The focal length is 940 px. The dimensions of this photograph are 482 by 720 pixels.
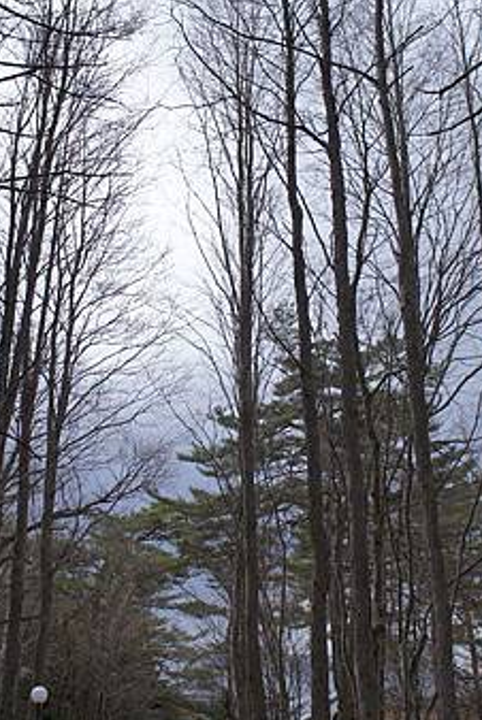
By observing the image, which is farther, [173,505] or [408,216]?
[173,505]

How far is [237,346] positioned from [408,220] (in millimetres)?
5852

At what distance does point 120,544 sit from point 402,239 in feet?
66.4

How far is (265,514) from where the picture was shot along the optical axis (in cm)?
2011

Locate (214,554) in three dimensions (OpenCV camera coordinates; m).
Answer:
(-0.76, 5.44, 26.60)

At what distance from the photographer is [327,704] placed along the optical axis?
10359 mm

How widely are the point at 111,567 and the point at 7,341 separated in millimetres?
15659

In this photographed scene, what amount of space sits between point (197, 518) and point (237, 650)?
7.88 meters

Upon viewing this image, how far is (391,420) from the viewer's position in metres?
13.8

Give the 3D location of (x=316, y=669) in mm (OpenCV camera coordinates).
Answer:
(819, 3375, 10453)

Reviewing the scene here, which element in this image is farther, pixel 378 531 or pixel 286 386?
pixel 286 386

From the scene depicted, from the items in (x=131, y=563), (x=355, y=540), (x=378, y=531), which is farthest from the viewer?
(x=131, y=563)

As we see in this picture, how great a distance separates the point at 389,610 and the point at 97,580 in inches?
501

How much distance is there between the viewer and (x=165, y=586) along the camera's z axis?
1180 inches

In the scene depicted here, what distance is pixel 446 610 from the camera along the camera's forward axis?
8.13m

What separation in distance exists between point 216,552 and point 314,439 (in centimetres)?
1699

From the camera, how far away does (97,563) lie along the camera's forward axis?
2750 cm

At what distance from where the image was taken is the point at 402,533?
14.6m

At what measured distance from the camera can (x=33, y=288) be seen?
13.8 meters

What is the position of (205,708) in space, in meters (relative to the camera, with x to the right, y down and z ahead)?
(-1.30, 12.71, 34.93)

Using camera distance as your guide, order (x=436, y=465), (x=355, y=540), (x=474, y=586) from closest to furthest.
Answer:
(x=355, y=540) < (x=436, y=465) < (x=474, y=586)

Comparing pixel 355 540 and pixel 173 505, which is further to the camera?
pixel 173 505

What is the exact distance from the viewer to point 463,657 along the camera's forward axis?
26.1 meters
